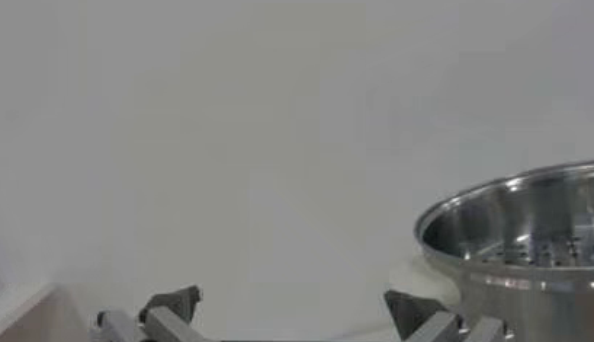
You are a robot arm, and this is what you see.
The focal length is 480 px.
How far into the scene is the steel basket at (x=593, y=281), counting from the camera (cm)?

30.8cm

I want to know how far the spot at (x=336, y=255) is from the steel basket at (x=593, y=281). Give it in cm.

42.8cm

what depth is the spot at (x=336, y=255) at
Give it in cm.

71.2cm

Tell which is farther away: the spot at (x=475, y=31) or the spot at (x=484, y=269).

the spot at (x=475, y=31)

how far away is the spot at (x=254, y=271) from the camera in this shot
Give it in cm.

71.5cm

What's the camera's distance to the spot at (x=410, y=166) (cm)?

69.2cm

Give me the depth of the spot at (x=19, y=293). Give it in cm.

68.2cm

